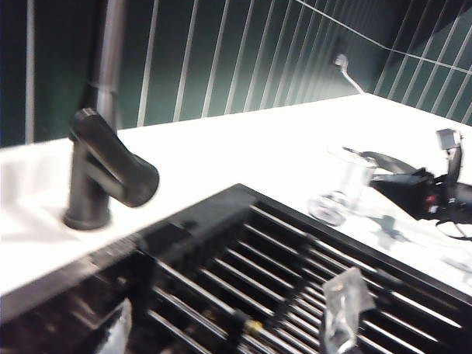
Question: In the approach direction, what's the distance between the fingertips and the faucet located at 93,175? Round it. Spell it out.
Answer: Twenty-one centimetres

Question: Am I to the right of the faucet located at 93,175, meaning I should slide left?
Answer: Yep

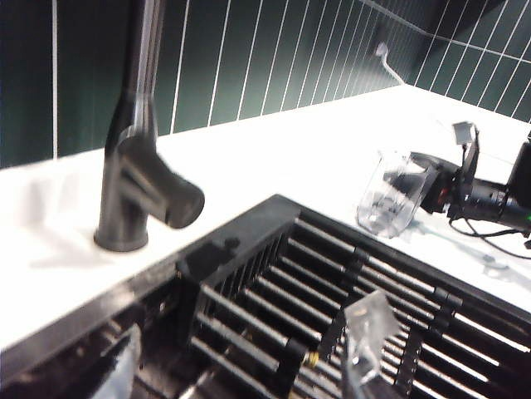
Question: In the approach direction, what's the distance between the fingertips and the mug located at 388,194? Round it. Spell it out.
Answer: Thirty-eight centimetres

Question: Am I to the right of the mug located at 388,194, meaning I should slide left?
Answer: Nope

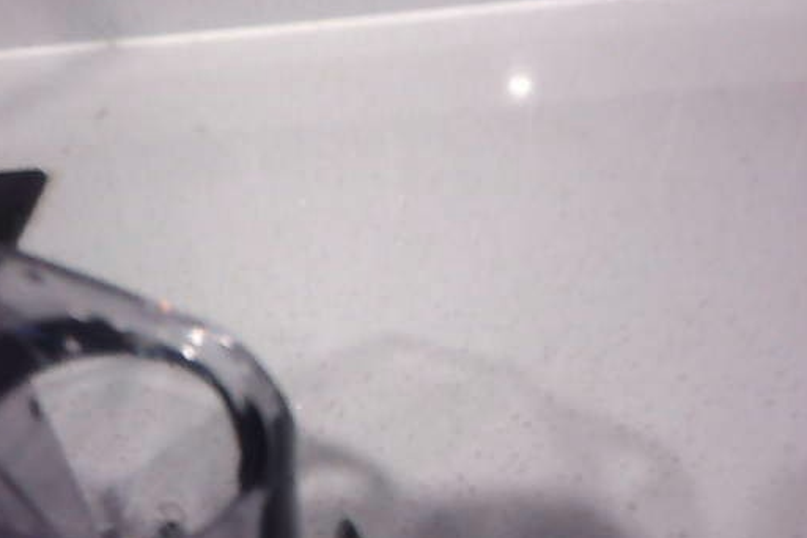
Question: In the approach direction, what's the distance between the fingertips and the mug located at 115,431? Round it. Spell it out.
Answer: Six centimetres

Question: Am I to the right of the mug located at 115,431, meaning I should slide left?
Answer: Yep

